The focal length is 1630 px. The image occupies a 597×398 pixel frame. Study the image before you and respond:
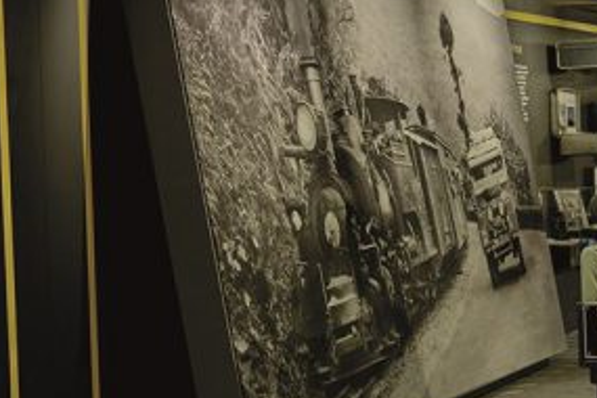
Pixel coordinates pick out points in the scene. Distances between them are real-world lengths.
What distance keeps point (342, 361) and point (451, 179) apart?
278 cm

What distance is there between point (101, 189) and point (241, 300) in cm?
96

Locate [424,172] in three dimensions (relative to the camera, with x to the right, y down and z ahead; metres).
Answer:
(0.91, -0.19, 11.74)

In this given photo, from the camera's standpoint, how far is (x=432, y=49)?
40.3ft

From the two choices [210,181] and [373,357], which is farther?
[373,357]

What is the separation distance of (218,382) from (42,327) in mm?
1048

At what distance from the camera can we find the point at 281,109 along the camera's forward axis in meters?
9.73

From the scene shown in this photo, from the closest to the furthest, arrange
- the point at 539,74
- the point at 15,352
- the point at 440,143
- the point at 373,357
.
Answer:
the point at 15,352, the point at 373,357, the point at 440,143, the point at 539,74

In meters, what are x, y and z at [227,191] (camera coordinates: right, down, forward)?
(-0.39, -0.04, 8.88)

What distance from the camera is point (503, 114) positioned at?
45.1 feet

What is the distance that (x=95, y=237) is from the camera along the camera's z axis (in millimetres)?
8610

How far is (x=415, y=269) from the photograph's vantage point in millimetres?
11242

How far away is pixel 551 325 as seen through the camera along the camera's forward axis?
13991 mm

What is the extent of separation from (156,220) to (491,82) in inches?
213

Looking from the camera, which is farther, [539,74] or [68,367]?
[539,74]

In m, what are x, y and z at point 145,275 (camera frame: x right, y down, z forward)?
(-0.82, 0.41, 8.78)

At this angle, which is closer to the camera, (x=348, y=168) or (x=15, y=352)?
(x=15, y=352)

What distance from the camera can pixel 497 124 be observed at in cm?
1352

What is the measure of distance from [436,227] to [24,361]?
448 centimetres

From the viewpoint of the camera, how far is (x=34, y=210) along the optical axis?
8.11 metres

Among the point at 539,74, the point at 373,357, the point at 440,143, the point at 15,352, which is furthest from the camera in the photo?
the point at 539,74

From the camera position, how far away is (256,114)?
9.39m

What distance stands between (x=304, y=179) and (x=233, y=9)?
3.84 feet
